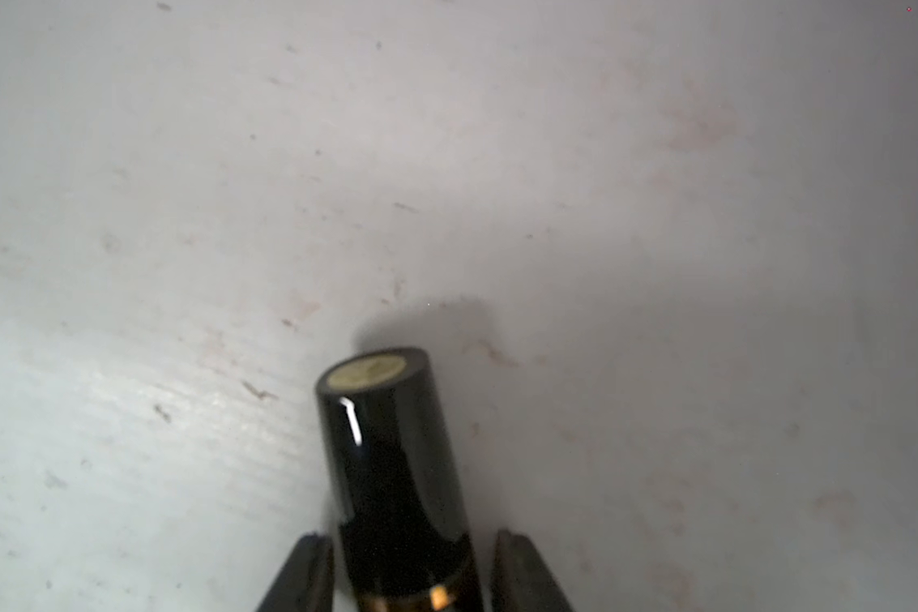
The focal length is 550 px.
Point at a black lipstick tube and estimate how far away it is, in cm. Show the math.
Location: (410, 563)
Opposite edges: (345, 565), (469, 539)
Span in pixels = √((469 − 345)² + (565 − 539)²) = 127 px
Real span ≈ 1.9 cm
Depth = focal length × real span ÷ span in pixels = 550 × 1.9 ÷ 127 = 8.2 cm
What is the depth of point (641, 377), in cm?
8.9
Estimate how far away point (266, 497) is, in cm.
9.8
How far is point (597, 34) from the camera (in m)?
0.083
